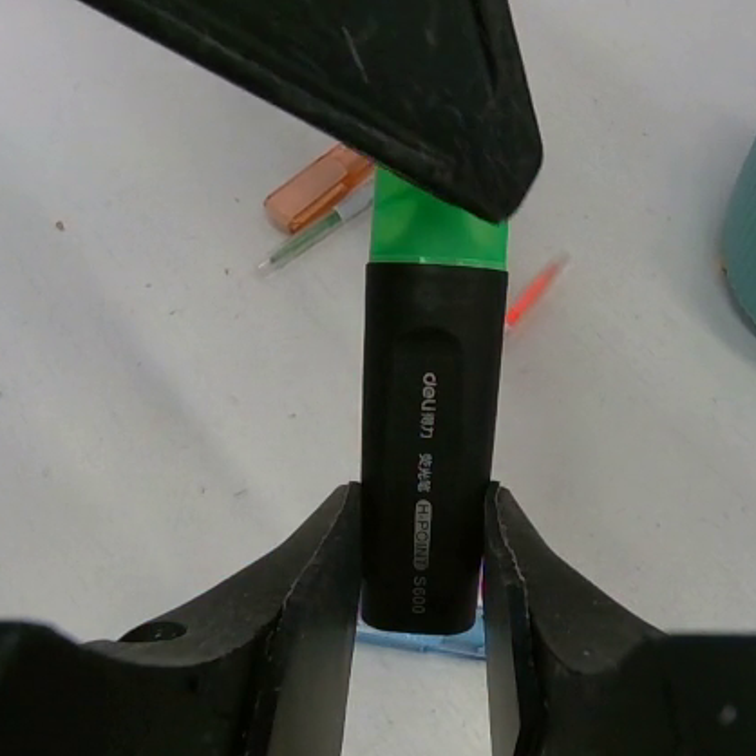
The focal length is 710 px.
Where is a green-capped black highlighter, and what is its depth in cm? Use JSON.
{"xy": [436, 272], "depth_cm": 13.0}
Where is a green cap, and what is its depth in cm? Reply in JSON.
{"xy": [424, 230], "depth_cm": 12.9}
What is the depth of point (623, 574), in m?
0.317
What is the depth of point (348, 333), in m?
0.367
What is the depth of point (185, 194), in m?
0.404
